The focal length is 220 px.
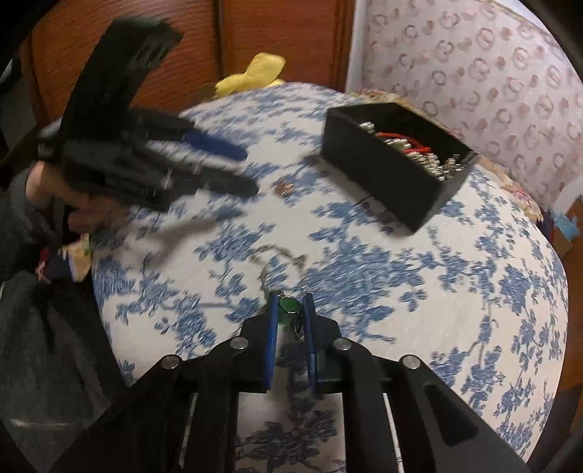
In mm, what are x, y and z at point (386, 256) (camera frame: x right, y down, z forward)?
(72, 8, 157)

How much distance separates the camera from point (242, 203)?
0.18 meters

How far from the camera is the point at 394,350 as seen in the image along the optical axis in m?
0.12

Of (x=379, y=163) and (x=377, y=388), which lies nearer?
(x=377, y=388)

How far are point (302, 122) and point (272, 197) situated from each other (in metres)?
0.16

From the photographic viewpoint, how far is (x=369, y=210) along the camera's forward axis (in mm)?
184

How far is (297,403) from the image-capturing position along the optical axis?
0.10 metres

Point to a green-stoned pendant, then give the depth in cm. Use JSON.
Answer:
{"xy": [290, 305], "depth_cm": 12.8}

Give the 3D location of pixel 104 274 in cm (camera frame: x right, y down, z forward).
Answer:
(-15.5, 2.4, 13.8)

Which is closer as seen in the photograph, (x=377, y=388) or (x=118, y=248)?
(x=377, y=388)

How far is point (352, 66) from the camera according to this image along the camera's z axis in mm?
1617

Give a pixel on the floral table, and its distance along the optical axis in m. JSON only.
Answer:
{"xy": [456, 291], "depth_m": 0.139}

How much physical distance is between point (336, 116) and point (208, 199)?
0.451ft

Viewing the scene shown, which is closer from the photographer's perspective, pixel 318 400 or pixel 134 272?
pixel 318 400

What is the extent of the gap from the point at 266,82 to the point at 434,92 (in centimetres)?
169.8

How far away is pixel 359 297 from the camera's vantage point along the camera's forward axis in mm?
139

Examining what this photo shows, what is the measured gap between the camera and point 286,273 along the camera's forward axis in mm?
148

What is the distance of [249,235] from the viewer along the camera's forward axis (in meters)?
0.17

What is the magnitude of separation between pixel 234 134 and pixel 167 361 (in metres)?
0.27
